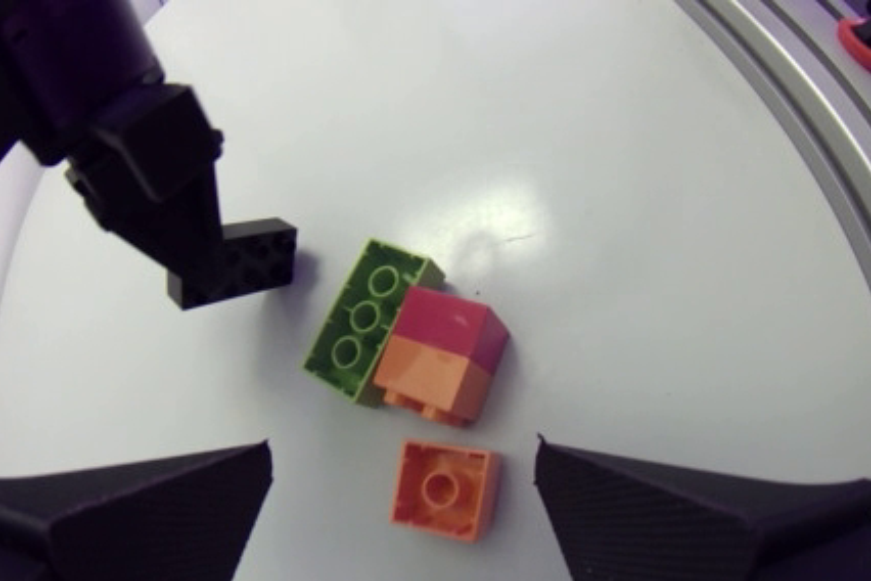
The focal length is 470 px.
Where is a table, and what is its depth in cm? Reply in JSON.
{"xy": [626, 164], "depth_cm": 17.4}
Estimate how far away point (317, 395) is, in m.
0.208
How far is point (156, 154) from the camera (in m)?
0.086
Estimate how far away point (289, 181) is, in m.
0.260
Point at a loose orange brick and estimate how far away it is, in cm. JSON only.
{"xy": [444, 492], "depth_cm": 15.5}
